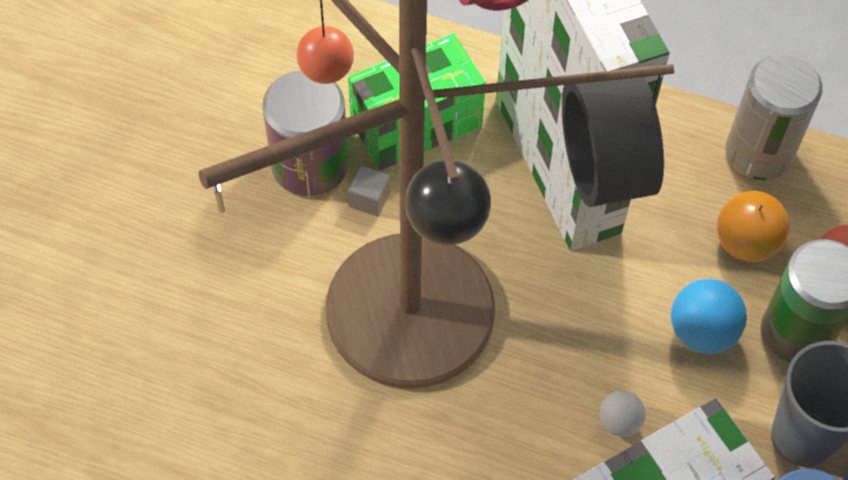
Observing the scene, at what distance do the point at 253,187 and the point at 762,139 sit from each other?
47.8 centimetres

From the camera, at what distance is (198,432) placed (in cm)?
129.8

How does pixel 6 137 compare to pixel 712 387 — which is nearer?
pixel 712 387

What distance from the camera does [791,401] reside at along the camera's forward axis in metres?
1.198

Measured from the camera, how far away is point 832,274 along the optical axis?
1243mm

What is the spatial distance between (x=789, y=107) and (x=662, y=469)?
1.125 ft

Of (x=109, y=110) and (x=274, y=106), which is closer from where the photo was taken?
(x=274, y=106)

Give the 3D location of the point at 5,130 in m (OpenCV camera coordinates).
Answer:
(-0.407, -0.106, 1.446)

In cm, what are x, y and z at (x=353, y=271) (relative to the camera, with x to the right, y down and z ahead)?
(-6.4, 2.9, 136.0)

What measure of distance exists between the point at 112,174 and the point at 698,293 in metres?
0.563

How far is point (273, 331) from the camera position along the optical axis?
134.6 centimetres

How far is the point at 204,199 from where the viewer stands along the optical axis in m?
1.411

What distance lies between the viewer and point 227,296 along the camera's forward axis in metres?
1.362

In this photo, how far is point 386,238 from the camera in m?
1.377

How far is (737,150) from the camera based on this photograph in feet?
4.616

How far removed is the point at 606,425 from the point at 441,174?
0.408m

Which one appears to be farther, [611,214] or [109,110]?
[109,110]
